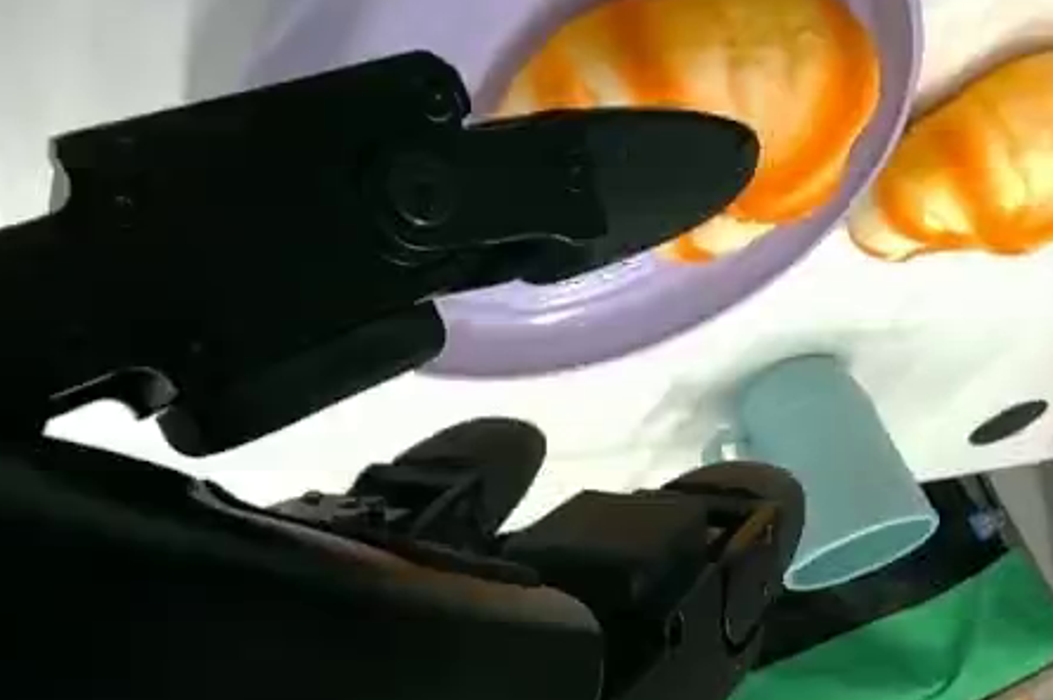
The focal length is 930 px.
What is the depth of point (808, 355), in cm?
46.3
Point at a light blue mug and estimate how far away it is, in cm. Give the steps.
Position in the image: (834, 467)
Opposite edges: (775, 362), (871, 571)
Size in pixels = sqrt((871 - 775)^2 + (571 - 362)^2) = 230 px
Physical size: about 11.5 cm
Distance from the camera = focal length * physical size / size in pixels = 930 * 11.5 / 230 = 46.5 cm
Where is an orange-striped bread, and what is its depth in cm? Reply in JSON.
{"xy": [718, 62], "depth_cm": 23.0}
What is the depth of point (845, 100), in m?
0.244
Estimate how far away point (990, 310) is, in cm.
48.6
